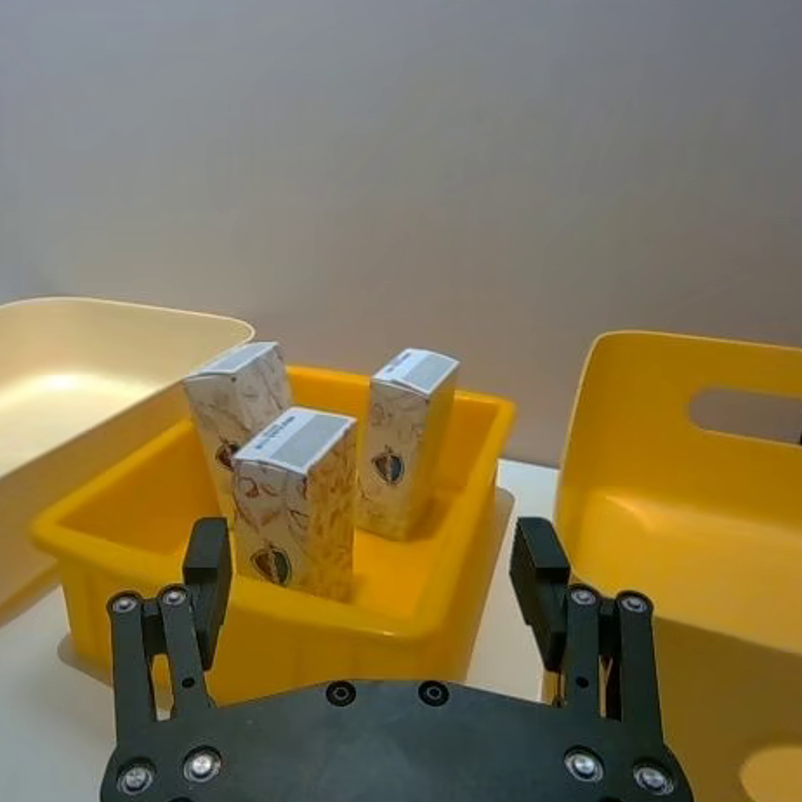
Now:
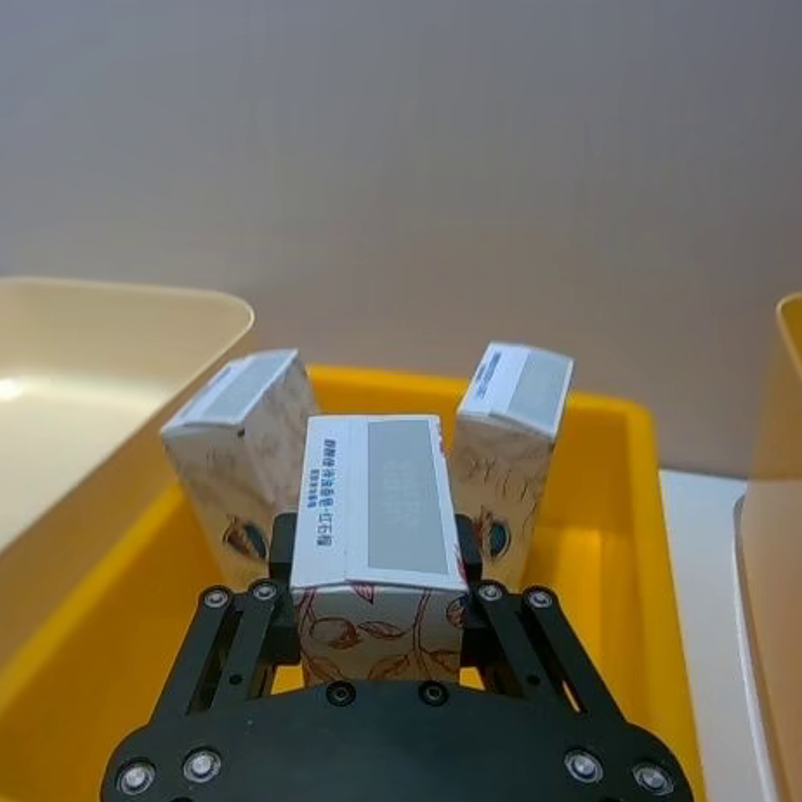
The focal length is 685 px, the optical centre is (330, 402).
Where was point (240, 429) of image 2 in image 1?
[233, 377]
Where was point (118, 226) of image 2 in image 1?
[162, 263]
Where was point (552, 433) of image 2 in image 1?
[428, 393]
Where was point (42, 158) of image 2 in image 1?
[112, 211]
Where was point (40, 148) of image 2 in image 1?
[112, 203]
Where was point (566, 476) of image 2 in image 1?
[461, 451]
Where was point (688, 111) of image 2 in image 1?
[555, 209]
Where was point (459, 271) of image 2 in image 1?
[404, 310]
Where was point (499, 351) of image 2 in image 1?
[410, 352]
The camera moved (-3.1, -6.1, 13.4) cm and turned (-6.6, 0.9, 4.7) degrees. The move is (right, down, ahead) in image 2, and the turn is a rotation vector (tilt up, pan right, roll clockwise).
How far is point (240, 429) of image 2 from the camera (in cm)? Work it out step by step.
In image 1: (233, 377)
Lens distortion: small
With the camera's turn undone = (233, 377) rotated by (6.6, -0.9, -4.7) degrees = (216, 306)
Disparity in y = 306 − 429 = -123 px
Pixels from centre = 306 − 402 = -96 px
Depth = (focal length × move down − pixels from centre × move ahead) ÷ disparity = (685 × (-6.1) − (-96) × 13.4) ÷ (-123) = (-4178.5 − (-1286.4)) ÷ (-123) = -2892.1 ÷ (-123) = 23.5 cm
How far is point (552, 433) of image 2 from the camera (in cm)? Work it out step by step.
In image 1: (428, 393)
Lens distortion: small
With the camera's turn undone = (428, 393) rotated by (6.6, -0.9, -4.7) degrees = (414, 306)
Disparity in x = 414 − 552 = -138 px
Pixels from centre = 414 − 330 = 84 px
Depth = (focal length × move right − pixels from centre × move ahead) ÷ disparity = (685 × (-3.1) − 84 × 13.4) ÷ (-138) = (-2123.5 − 1125.6) ÷ (-138) = -3249.1 ÷ (-138) = 23.5 cm
